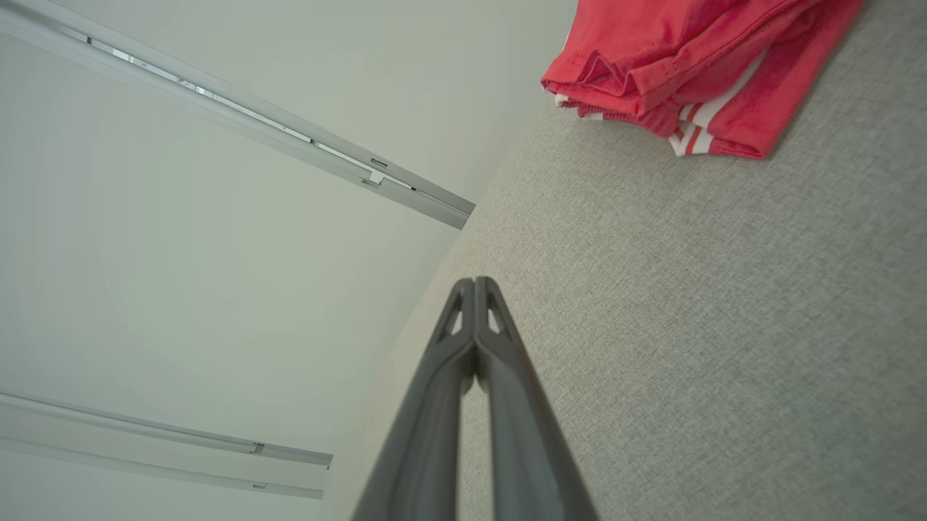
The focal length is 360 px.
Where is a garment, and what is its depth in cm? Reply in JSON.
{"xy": [694, 66], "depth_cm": 15.6}
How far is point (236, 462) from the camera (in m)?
1.103
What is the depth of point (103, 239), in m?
0.740
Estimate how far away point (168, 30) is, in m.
0.590
